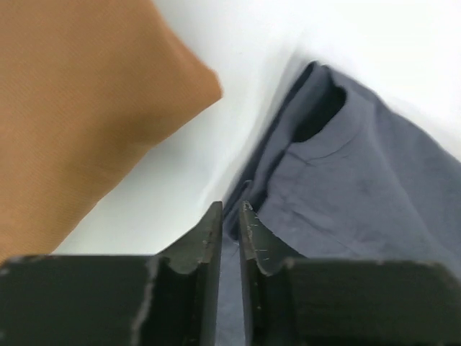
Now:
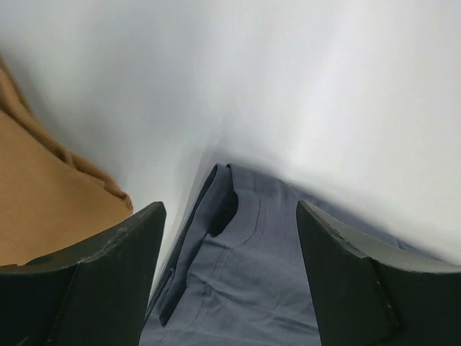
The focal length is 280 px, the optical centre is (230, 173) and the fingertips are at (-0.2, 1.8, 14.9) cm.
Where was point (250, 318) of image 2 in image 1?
[325, 249]
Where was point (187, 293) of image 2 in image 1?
[268, 203]
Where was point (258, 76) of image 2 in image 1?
out of view
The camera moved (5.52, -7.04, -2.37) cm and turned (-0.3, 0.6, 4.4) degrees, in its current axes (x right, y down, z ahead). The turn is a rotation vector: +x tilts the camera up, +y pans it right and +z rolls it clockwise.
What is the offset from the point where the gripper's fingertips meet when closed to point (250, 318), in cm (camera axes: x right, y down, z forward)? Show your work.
In image 1: (325, 249)
Lens distortion: small
Corrected for the turn = (325, 249) rotated by (0.3, -0.6, -4.4) degrees = (327, 240)
Shift in y = 240 - 318 = -78 px
Pixels from centre = 240 - 173 = 67 px
Depth = (focal length * move down - pixels from centre * move ahead) / shift = (280 * (-7.04) - 67 * (-2.37)) / (-78) = (-1971.2 - (-158.79)) / (-78) = -1812.41 / (-78) = 23.2 cm
Right of the camera = (x - centre x) * depth / focal length = (250 - 230) * 23.2 / 280 = 1.7 cm
Down from the camera = (y - centre y) * depth / focal length = (318 - 173) * 23.2 / 280 = 12.0 cm
Offset = (right, down, depth) - fingertips = (1.7, 12.0, 23.2) - (-0.2, 1.8, 14.9) = (1.9, 10.2, 8.3) cm
Is that point where the fingertips would close? no
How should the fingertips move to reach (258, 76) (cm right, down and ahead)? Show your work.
In image 1: out of view, so can't triangulate
Estimated depth ~ 20.2 cm
Right of the camera = (x - centre x) * depth / focal length = (258 - 230) * 20.2 / 280 = 2.0 cm
Down from the camera = (y - centre y) * depth / focal length = (76 - 173) * 20.2 / 280 = -7.0 cm
Offset = (right, down, depth) - fingertips = (2.0, -7.0, 20.2) - (-0.2, 1.8, 14.9) = (2.2, -8.8, 5.3) cm
Is that point where the fingertips would close? no
